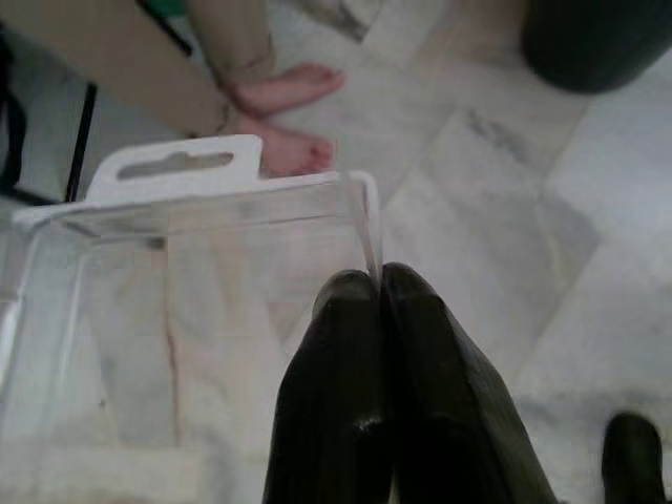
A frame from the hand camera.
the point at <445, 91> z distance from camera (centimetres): 81
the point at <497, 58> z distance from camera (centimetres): 83
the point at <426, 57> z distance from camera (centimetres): 84
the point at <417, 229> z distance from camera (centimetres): 72
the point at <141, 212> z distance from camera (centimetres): 13
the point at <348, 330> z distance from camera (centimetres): 7
